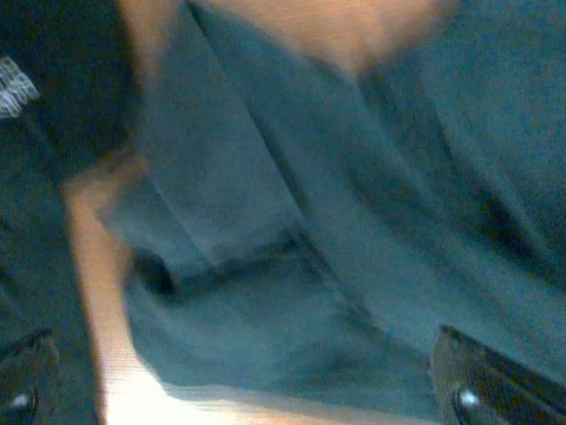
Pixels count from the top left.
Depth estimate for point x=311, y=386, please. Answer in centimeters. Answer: about 26.4 cm
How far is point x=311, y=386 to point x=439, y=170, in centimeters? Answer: about 16.5 cm
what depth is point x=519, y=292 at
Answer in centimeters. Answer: about 23.8 cm
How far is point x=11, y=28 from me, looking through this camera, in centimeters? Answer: about 25.8 cm
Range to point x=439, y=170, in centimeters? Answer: about 24.6 cm
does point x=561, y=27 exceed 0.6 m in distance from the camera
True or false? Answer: false
